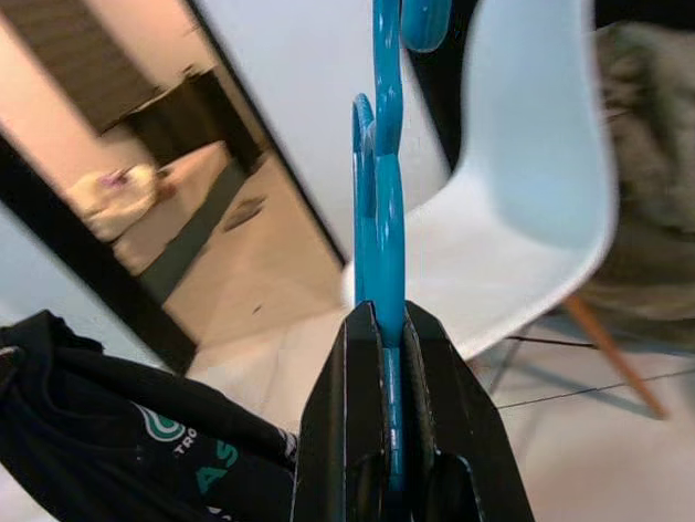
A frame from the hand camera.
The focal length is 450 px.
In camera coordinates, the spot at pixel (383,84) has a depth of 9.6 cm.
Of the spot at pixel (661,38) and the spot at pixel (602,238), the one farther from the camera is the spot at pixel (661,38).
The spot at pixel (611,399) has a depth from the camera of 84.1 cm.
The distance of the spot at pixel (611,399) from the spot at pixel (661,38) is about 65.4 cm.
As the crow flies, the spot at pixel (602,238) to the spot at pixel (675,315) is 37.4 cm.
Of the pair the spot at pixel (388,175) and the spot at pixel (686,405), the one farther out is the spot at pixel (686,405).
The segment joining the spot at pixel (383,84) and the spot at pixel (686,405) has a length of 96.1 cm.
